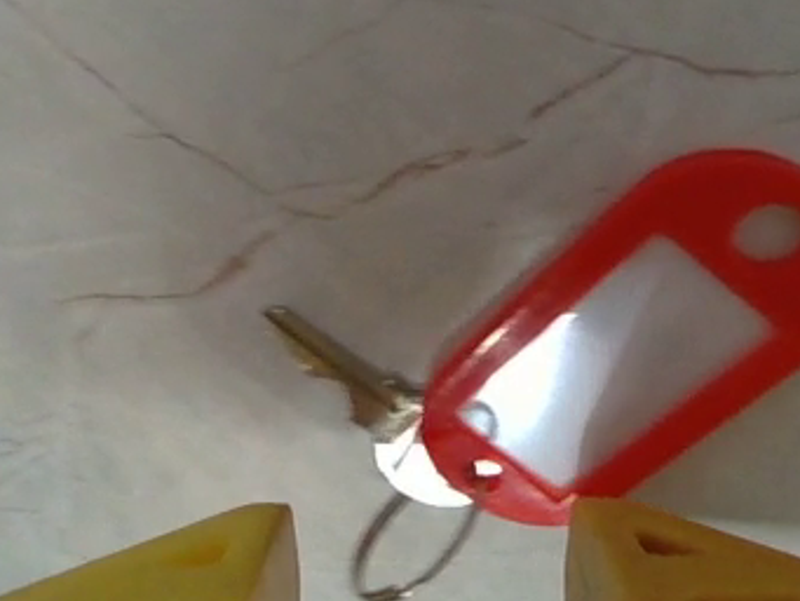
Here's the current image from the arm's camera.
- If the key @ [385, 400] and the red tag @ [662, 320] swapped places, on which side of the red tag @ [662, 320] would the key @ [385, 400] then be in the image, left or right? Return JSON.
- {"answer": "right"}
- Taking x to grow rightward, would the offset dx = x_centre - x_object for the red tag @ [662, 320] be positive or negative? Return JSON.
- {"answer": "negative"}
